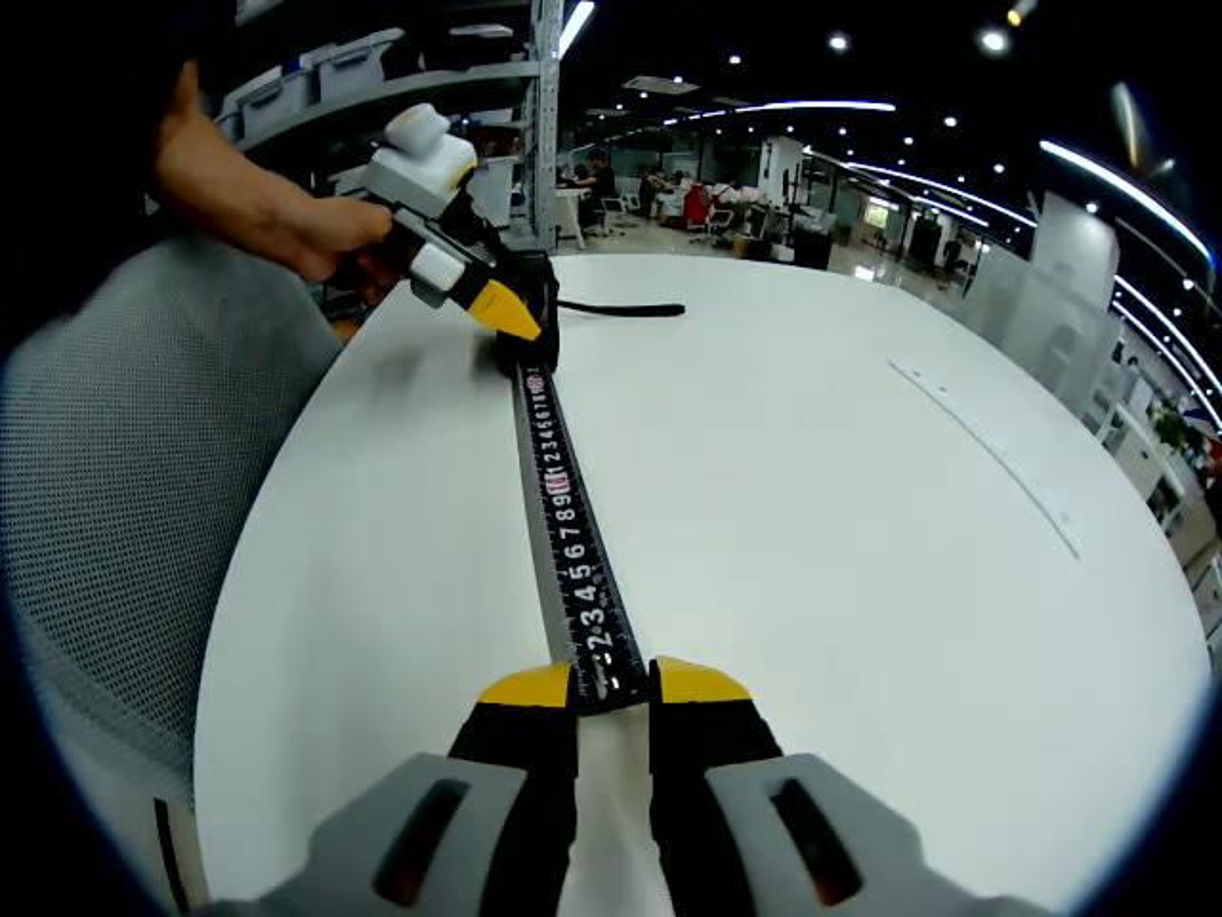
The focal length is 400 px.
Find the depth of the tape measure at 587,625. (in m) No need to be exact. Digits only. 0.14
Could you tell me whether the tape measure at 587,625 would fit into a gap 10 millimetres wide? No
